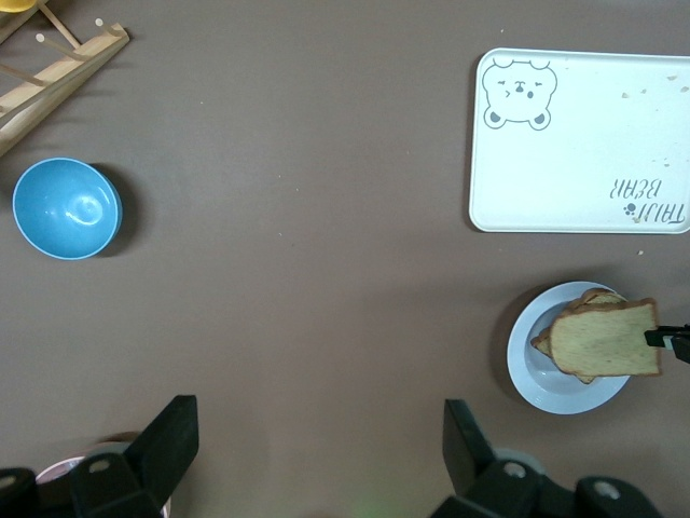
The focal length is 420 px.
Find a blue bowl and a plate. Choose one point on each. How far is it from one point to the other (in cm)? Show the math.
Blue bowl: pixel (66, 205), depth ~ 58.3 cm
Plate: pixel (580, 142), depth ~ 63.9 cm
Gap in the image plane ~ 76.2 cm
Depth gap = 63.9 - 58.3 = 5.6 cm
Distance = sqrt(gap in the image plane**2 + depth gap**2) = sqrt(76.2**2 + 5.6**2) = 76.4 cm
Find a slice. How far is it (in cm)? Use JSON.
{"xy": [597, 340], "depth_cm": 61.4}
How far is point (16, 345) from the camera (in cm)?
62.3
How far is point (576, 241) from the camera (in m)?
0.666
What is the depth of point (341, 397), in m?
0.675
